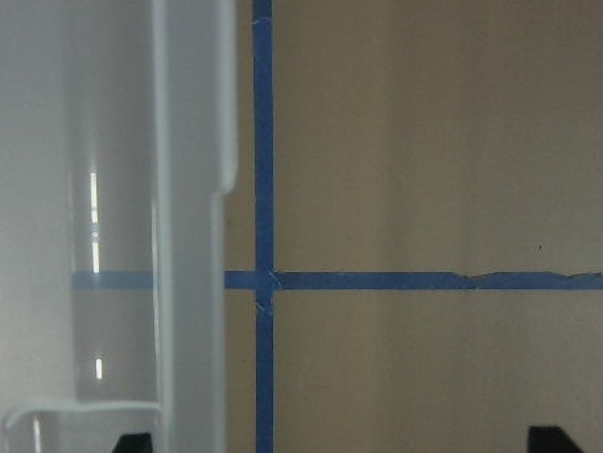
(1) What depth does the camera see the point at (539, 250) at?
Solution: 332 millimetres
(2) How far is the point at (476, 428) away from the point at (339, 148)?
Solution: 175 millimetres
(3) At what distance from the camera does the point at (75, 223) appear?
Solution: 321 millimetres
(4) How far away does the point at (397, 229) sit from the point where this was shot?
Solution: 328 millimetres
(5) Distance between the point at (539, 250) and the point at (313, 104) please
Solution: 144 millimetres
